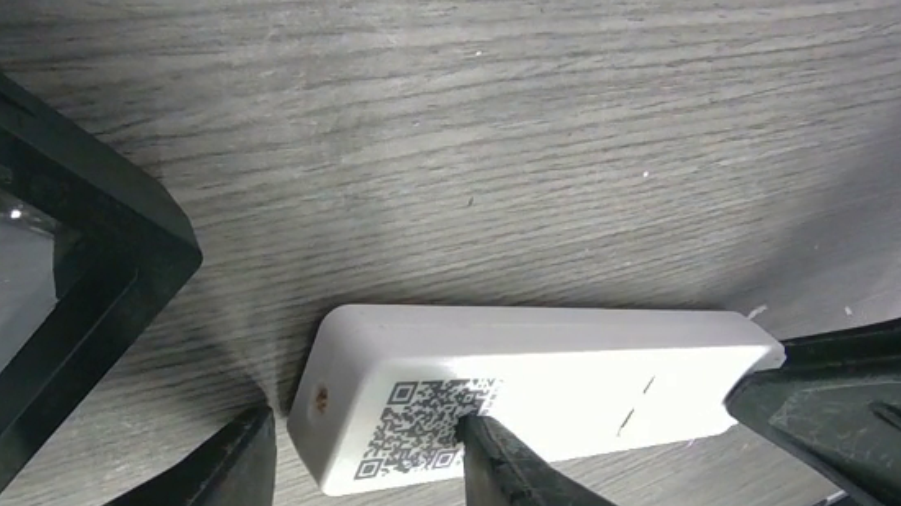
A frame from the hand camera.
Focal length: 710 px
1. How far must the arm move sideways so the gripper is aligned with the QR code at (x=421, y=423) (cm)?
right by 1.2 centimetres
